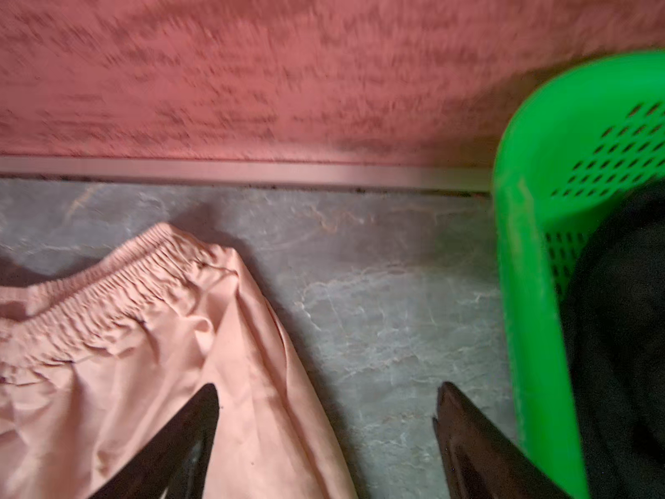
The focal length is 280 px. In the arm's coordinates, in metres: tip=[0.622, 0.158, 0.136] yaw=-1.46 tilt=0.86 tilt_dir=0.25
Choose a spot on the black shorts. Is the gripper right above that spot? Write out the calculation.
Black shorts: at (654, 324)
Going straight down, the gripper lands at: (344, 381)
Error right in the picture ≈ 0.155 m
Error up in the picture ≈ 0.026 m
Picture right, in the arm's axes = (cos(yaw), sin(yaw)) = (cos(-1.46), sin(-1.46)) = (0.111, -0.994)
Picture up, in the arm's axes = (-sin(yaw), cos(yaw)) = (0.994, 0.111)
Move = error right × picture right + error up × picture up = 0.155 × (0.111, -0.994) + 0.026 × (0.994, 0.111) = (0.043, -0.151) m
Target = tip + move = (0.622, 0.158) + (0.043, -0.151) = (0.665, 0.007) m
Distance to move = √(0.043² + (-0.151)²) = 0.157 m
Lined up (within 0.02 m)? 0.157 ≥ 0.02, so no
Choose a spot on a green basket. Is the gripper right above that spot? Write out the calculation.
Green basket: at (529, 259)
Going straight down, the gripper lands at: (344, 381)
Error right in the picture ≈ 0.085 m
Error up in the picture ≈ 0.047 m
Picture right, in the arm's axes = (cos(yaw), sin(yaw)) = (cos(-1.46), sin(-1.46)) = (0.111, -0.994)
Picture up, in the arm's axes = (-sin(yaw), cos(yaw)) = (0.994, 0.111)
Move = error right × picture right + error up × picture up = 0.085 × (0.111, -0.994) + 0.047 × (0.994, 0.111) = (0.056, -0.079) m
Target = tip + move = (0.622, 0.158) + (0.056, -0.079) = (0.678, 0.079) m
Distance to move = √(0.056² + (-0.079)²) = 0.097 m
Lined up (within 0.02 m)? 0.097 ≥ 0.02, so no
